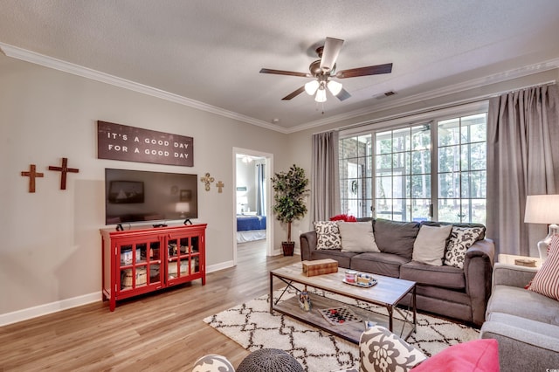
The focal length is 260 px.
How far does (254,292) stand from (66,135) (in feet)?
9.60

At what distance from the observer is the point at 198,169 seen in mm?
4164

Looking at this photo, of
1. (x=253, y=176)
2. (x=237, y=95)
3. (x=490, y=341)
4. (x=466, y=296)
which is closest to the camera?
(x=490, y=341)

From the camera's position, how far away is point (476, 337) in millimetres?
2260

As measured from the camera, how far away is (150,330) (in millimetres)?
2408

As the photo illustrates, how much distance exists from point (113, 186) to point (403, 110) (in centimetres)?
434

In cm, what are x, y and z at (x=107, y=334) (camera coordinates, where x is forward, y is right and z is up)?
(234, -157, -136)

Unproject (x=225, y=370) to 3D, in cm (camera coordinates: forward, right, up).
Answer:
(92, -19, -66)

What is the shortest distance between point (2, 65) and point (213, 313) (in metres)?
3.34

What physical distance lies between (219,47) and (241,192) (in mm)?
7862

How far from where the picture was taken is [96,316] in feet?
8.84

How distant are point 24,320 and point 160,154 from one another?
230 cm

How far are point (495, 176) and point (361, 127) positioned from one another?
211 cm

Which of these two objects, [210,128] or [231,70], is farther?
[210,128]

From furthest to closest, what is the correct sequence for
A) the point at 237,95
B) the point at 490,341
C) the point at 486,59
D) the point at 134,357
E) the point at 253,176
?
the point at 253,176
the point at 237,95
the point at 486,59
the point at 134,357
the point at 490,341

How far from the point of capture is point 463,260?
262 cm

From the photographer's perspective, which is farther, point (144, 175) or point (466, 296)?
point (144, 175)

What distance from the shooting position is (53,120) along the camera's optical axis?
2861mm

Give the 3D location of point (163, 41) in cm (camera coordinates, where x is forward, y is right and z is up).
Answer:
(252, -114, 143)

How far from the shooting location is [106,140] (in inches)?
126

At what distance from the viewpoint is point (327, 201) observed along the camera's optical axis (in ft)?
16.2

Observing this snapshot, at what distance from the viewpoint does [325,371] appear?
1802mm

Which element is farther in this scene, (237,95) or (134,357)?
(237,95)
